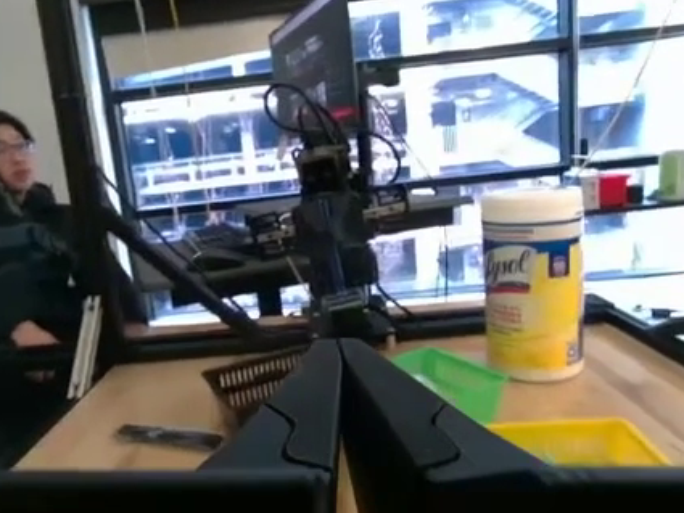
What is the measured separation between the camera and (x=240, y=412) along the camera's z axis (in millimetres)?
495

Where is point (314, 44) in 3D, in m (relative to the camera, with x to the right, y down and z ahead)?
(-0.069, -0.517, 1.282)

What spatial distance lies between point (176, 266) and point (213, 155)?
286.2cm

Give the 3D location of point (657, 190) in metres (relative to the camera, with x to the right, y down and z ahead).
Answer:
(1.339, -0.281, 2.357)

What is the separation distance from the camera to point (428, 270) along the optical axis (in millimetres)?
3396

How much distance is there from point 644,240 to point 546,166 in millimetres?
771

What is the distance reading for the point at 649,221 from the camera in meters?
3.52

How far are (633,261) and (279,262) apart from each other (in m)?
3.17

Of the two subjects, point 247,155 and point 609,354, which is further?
point 247,155

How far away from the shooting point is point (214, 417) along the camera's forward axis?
56.7cm

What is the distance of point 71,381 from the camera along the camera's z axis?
0.66m

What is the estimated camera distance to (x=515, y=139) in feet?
11.92

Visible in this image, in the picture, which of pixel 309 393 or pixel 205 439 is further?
pixel 205 439

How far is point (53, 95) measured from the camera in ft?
2.21

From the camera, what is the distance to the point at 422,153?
3632 millimetres

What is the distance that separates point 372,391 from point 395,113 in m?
3.67

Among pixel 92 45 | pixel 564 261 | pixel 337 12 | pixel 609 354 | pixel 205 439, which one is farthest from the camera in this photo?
pixel 92 45

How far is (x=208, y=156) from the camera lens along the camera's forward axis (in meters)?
3.46

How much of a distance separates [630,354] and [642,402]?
0.428ft

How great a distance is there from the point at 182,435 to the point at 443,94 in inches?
134.42

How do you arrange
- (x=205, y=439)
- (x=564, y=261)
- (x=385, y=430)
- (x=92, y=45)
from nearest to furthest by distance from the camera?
(x=385, y=430) → (x=205, y=439) → (x=564, y=261) → (x=92, y=45)

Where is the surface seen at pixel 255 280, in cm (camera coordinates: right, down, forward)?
(-18.0, 5.0, 106.6)

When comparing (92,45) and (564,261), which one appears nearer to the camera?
(564,261)
